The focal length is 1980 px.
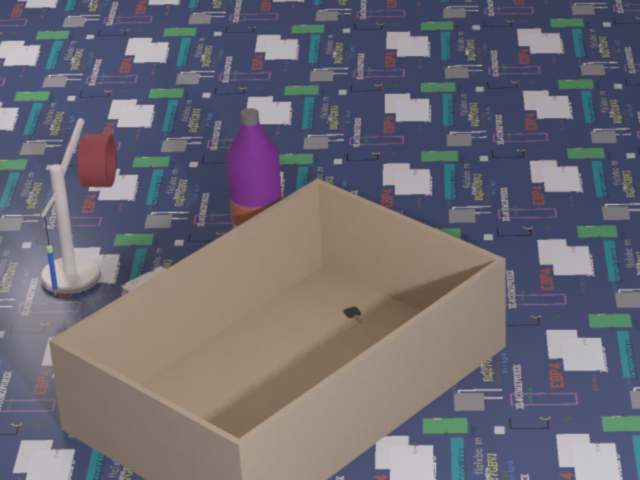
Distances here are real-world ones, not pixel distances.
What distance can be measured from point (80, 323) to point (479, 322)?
62.3 cm

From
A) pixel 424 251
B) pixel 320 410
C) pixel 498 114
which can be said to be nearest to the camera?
pixel 320 410

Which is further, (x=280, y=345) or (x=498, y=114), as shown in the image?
(x=498, y=114)

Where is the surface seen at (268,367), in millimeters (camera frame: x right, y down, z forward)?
(-83, 204, 3170)

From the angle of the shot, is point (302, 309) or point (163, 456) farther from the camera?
point (302, 309)

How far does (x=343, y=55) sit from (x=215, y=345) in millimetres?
1040

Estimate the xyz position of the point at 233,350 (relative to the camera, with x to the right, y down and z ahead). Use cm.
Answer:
(-14.1, 18.0, 321.4)

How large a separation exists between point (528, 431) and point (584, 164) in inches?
31.78

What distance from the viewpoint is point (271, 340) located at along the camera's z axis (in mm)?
3232

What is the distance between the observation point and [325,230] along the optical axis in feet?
11.038

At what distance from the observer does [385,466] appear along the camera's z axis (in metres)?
2.951

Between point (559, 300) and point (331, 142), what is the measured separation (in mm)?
677

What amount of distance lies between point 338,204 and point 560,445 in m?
0.599

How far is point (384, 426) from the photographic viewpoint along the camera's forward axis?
300.1 centimetres

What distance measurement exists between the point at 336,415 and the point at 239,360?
340mm

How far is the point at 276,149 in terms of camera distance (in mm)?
3284

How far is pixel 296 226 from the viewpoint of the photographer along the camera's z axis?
3.319 metres

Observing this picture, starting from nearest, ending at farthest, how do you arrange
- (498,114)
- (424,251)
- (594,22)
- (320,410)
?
(320,410), (424,251), (498,114), (594,22)

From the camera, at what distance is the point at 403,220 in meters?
3.213

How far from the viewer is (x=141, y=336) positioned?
3.114m

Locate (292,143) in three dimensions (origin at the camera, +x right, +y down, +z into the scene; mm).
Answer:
(-53, -185, 3782)

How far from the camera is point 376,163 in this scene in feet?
12.151

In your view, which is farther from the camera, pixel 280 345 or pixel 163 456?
pixel 280 345
